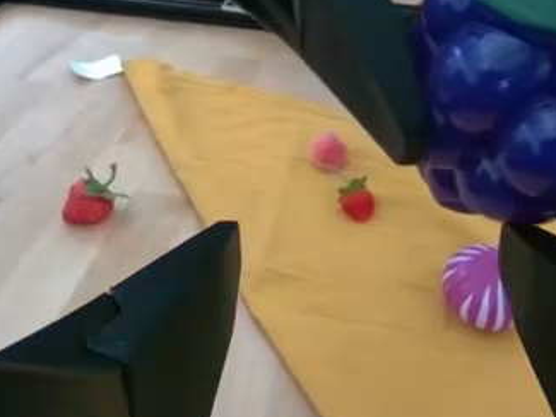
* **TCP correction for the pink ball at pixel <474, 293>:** right by 7.8cm / down by 13.4cm
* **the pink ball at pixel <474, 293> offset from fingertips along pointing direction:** 18.2cm
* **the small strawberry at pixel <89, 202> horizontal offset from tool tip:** left by 17.8cm
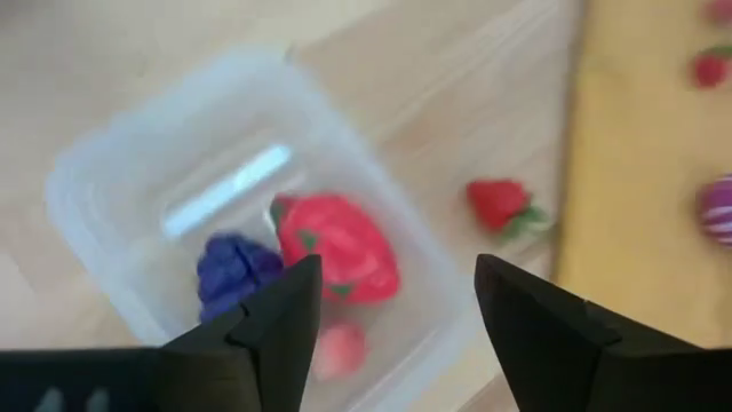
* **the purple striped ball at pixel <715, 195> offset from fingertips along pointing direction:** 14.3cm
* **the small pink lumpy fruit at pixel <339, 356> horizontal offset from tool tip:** left by 2.5cm
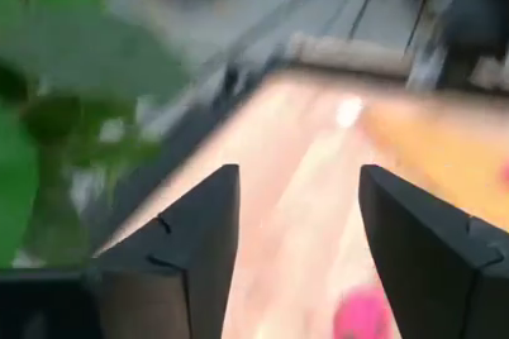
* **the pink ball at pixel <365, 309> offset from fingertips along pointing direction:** 20.6cm
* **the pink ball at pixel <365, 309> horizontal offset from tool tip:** right by 8.4cm
